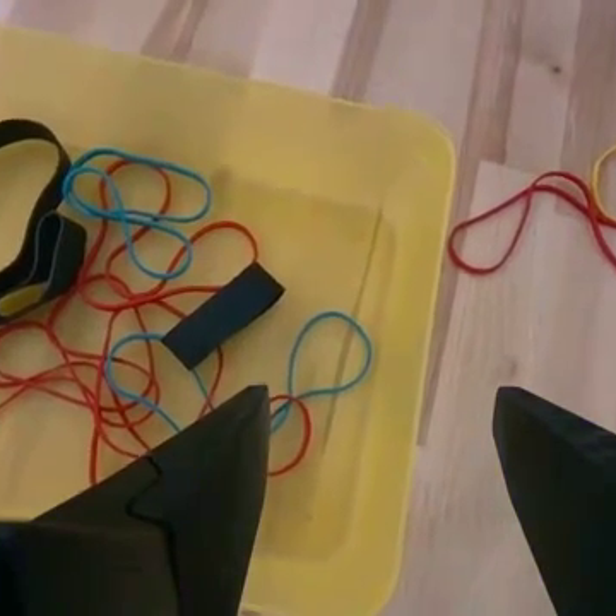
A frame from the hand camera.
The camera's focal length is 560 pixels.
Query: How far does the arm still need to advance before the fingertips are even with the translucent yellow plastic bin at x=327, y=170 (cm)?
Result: Estimated 18.8 centimeters.
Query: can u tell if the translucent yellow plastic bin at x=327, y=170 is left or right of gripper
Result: Left, no doubt.
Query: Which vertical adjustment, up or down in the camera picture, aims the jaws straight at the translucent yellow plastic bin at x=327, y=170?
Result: Move up in the image.
